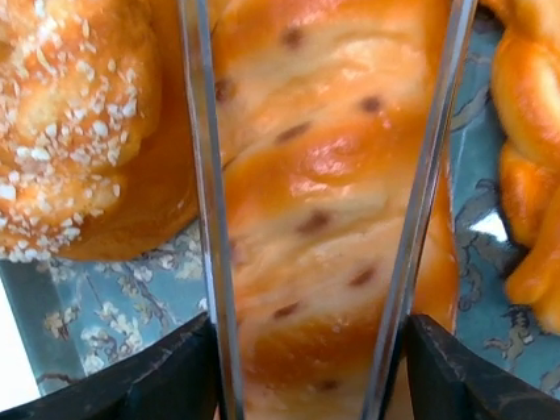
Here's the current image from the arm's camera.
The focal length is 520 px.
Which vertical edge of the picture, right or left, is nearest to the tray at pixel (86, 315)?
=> left
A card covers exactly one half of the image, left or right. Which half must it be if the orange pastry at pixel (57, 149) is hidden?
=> left
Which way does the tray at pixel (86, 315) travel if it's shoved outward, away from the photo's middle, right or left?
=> left
